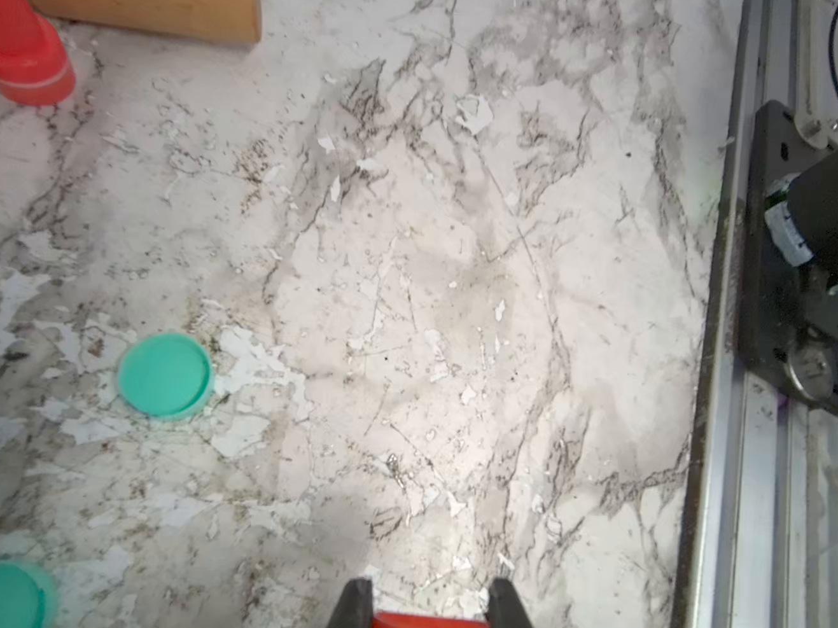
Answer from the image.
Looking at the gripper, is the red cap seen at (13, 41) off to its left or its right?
Left
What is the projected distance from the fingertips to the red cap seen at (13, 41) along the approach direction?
0.106 meters
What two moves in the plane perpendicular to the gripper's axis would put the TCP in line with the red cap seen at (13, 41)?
0.133 meters left / 0.111 meters up
